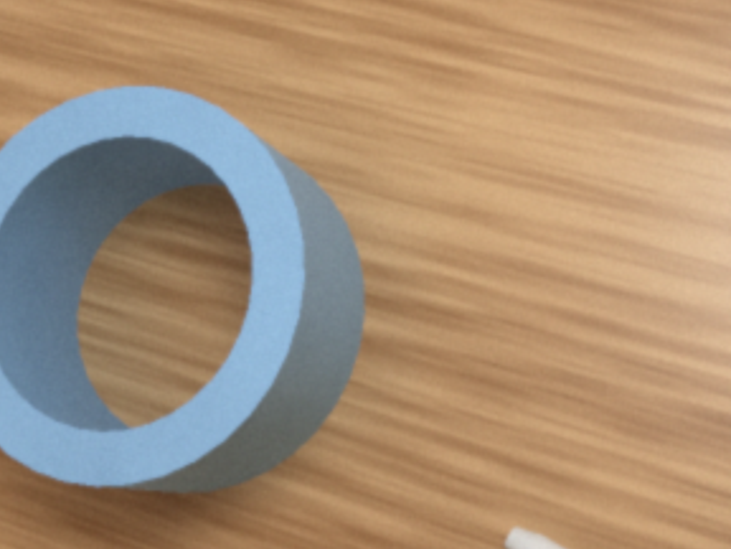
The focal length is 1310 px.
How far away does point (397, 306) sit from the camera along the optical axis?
14.14 inches

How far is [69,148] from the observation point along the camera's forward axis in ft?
1.130

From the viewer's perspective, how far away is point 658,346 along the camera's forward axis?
33.5cm

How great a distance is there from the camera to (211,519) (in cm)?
36.4

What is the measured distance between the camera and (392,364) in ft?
1.170

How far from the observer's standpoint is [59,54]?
0.409 m

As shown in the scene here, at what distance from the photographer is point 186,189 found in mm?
386

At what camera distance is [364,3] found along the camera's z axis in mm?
380
